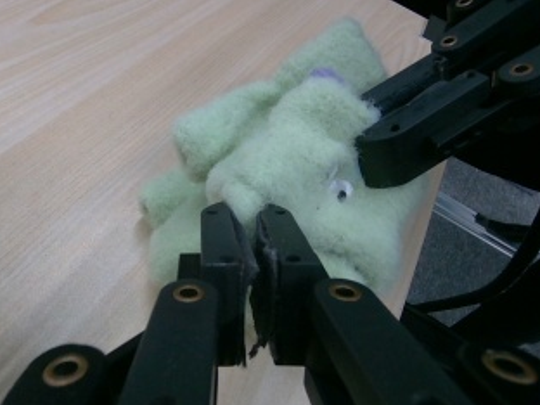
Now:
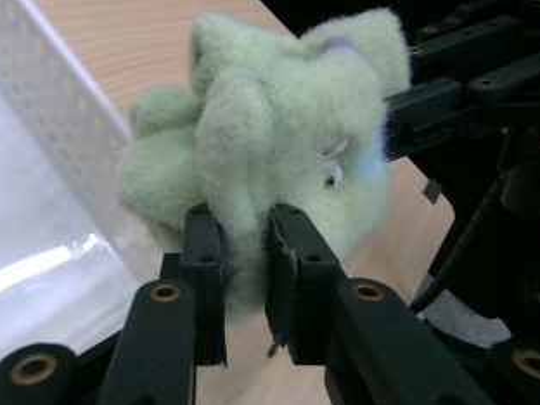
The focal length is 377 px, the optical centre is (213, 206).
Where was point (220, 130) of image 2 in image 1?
moved
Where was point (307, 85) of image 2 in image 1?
moved
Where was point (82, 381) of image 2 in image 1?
on the gripper
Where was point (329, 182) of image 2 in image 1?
moved
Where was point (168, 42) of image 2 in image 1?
out of view
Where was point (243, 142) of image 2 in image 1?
moved
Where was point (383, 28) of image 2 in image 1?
moved
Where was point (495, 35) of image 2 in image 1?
moved
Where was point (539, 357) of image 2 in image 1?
on the gripper
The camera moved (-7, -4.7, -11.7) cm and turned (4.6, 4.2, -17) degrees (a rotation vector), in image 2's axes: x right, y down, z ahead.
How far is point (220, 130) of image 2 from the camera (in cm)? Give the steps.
Same point in image 1: it moved, so can't triangulate
Depth by eye ≈ 8.1 cm
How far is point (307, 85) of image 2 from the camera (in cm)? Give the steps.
Same point in image 1: it moved, so can't triangulate
Depth by eye ≈ 9.1 cm
